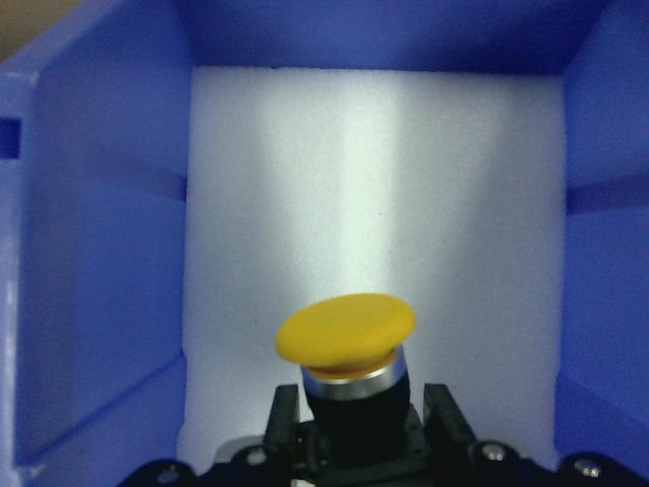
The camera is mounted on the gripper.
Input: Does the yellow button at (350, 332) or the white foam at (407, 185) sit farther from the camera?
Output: The white foam, I'd say.
